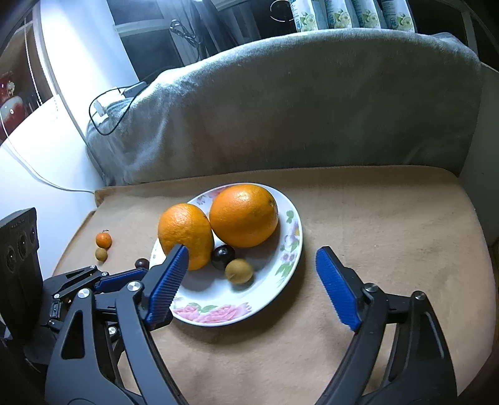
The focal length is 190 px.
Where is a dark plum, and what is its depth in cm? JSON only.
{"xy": [222, 256], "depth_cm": 18.6}
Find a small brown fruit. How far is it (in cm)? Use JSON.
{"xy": [239, 271], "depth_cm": 16.6}
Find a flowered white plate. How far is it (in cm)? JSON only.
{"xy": [274, 290], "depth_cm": 14.0}
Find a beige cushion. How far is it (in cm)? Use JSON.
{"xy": [390, 224], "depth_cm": 16.5}
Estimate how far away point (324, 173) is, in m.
0.240
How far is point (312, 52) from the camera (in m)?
0.148
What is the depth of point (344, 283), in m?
0.076
